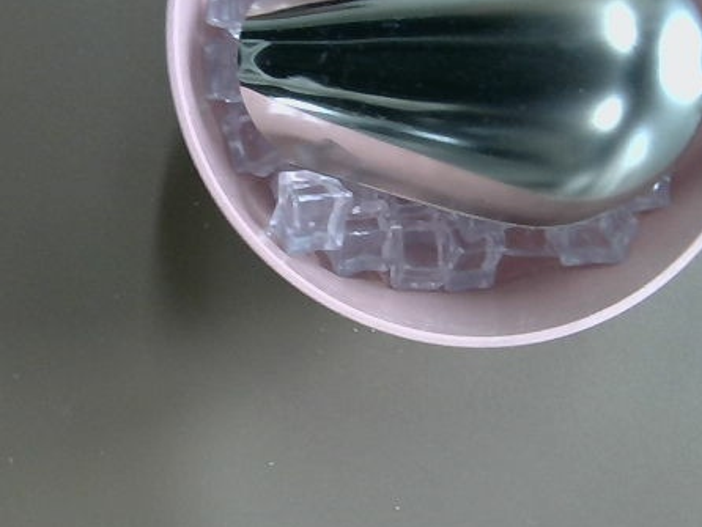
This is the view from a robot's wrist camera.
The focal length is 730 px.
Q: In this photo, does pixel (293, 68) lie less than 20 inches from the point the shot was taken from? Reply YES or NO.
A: YES
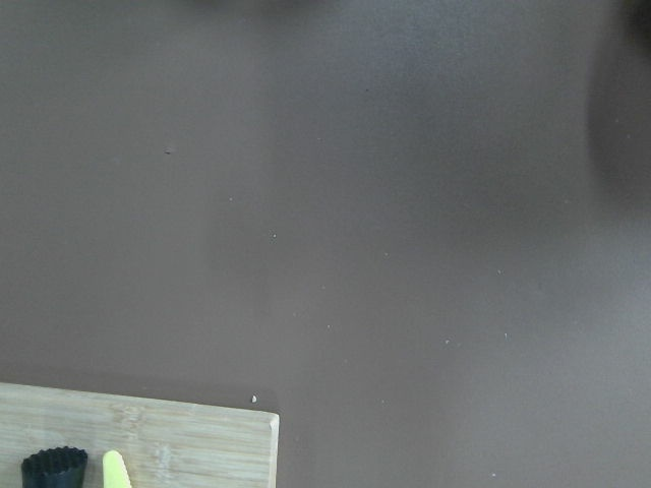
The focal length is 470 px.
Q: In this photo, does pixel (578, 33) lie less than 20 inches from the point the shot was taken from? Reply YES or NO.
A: YES
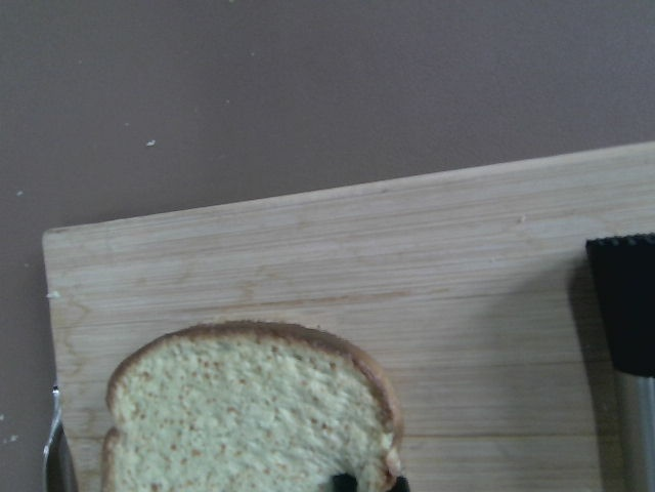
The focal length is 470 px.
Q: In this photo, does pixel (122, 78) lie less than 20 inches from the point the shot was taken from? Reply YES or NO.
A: YES
